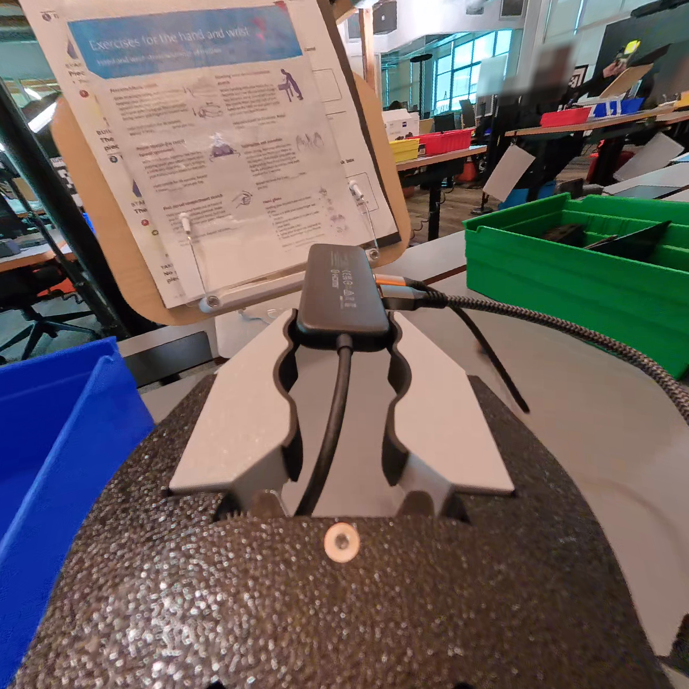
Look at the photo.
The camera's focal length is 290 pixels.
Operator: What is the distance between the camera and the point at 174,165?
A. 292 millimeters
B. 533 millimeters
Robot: A
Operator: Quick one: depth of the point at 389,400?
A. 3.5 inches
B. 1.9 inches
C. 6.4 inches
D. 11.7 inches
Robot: D
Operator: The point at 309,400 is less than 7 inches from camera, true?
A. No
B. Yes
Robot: A
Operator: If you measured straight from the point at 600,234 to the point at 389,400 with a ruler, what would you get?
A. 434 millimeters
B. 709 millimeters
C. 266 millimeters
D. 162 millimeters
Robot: A
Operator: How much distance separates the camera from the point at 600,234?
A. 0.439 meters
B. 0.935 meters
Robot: A
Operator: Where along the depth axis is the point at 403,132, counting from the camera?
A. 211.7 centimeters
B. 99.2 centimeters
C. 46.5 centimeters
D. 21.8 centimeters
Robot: A
